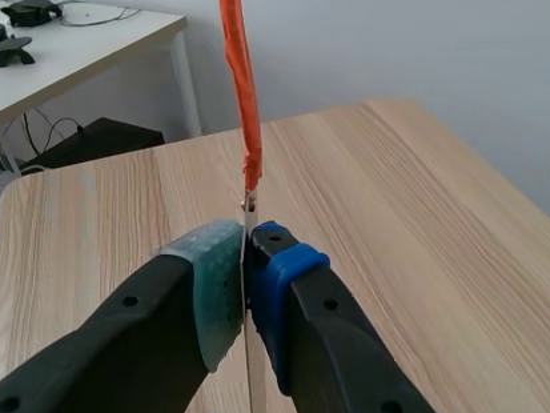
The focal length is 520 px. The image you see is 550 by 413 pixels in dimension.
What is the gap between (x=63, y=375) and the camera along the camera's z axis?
62 mm

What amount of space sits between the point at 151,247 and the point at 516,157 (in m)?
0.71

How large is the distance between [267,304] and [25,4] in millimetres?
1351

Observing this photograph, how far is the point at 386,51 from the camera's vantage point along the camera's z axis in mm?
988

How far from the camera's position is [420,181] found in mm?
626

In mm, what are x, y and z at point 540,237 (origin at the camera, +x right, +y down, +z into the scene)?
(277, 32, 530)

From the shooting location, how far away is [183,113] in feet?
4.36

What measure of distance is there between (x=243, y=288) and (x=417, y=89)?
952mm

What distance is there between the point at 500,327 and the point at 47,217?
0.52 metres

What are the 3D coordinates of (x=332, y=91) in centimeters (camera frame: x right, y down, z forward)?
(12.1, -24.2, 110.7)

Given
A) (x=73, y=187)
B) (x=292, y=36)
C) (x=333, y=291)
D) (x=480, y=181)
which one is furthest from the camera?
(x=292, y=36)

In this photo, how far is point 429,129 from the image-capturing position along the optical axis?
2.354ft

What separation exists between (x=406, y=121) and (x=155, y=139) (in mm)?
740

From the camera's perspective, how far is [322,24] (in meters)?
1.03

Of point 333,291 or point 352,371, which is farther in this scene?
point 333,291

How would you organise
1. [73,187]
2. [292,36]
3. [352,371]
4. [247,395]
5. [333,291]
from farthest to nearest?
[292,36] → [73,187] → [247,395] → [333,291] → [352,371]

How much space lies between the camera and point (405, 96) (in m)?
1.02

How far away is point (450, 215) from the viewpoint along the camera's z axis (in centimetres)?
57.2

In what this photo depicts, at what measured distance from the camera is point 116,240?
1.947ft

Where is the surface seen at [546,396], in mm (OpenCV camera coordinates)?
(212, 148, 389)

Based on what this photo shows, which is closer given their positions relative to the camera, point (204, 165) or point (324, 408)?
point (324, 408)

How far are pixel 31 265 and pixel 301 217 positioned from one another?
0.989ft
